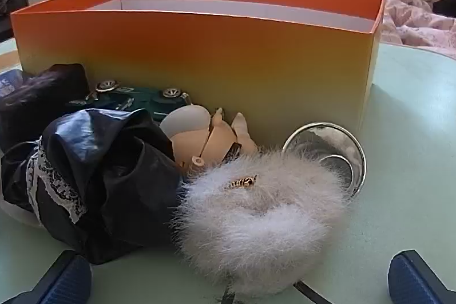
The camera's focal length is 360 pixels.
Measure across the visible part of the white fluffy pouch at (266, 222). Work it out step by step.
Actual span ≈ 4.8 cm
Edge pixels: (191, 179), (319, 252)
Span in pixels = √((319 - 191)² + (252 - 179)²) = 147 px
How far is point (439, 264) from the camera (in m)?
0.119
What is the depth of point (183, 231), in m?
0.111
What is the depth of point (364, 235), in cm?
13.4
